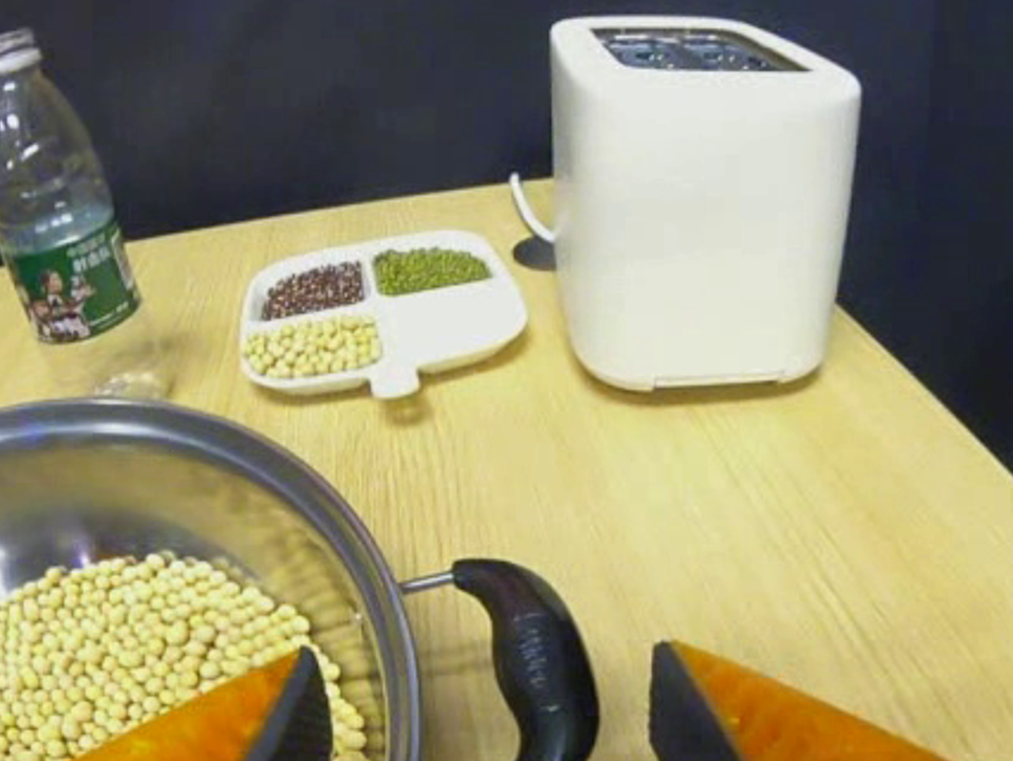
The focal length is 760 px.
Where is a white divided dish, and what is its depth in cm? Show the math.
Position in the image: (381, 310)
Edge pixels: (239, 344), (522, 295)
Size in the image = √((522 − 239)² + (344 − 295)²) = 287 px
Physical size ≈ 15.6 cm
Depth = focal length × physical size ÷ size in the image = 760 × 15.6 ÷ 287 = 41.3 cm
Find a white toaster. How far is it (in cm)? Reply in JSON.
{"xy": [700, 198], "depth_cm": 28.0}
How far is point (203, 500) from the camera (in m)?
0.238
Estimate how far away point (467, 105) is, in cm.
64.0
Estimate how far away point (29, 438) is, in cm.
24.4
